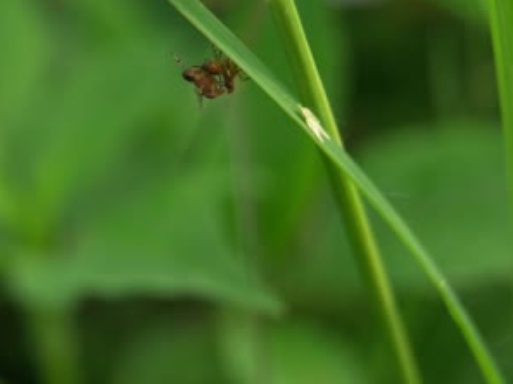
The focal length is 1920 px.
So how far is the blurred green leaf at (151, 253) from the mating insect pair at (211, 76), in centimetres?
10cm

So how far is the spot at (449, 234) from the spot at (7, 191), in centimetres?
10cm

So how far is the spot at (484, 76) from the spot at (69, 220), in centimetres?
12cm

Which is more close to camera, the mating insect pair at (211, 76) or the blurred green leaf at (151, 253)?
the mating insect pair

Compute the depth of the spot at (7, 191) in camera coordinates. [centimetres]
44cm

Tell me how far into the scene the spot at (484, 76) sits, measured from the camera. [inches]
20in

